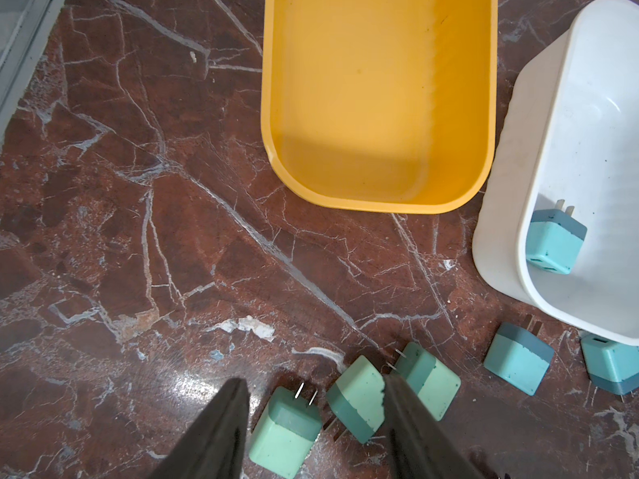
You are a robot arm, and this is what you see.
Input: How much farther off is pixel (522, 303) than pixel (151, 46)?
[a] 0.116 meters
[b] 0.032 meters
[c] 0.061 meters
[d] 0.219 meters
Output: [c] 0.061 meters
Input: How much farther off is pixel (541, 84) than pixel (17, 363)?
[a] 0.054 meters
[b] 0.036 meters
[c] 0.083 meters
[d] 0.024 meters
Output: [b] 0.036 meters
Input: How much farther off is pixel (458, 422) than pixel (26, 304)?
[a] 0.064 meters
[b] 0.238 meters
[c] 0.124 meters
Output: [a] 0.064 meters
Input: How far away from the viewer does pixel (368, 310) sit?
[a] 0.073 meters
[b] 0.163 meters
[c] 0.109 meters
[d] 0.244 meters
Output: [d] 0.244 meters
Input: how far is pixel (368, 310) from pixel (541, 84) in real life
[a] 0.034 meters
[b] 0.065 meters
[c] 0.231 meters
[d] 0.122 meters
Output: [c] 0.231 meters
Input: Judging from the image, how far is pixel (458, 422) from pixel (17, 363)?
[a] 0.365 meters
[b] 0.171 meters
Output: [a] 0.365 meters
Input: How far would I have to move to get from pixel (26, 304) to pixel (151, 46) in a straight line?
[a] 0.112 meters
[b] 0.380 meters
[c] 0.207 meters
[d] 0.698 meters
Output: [c] 0.207 meters
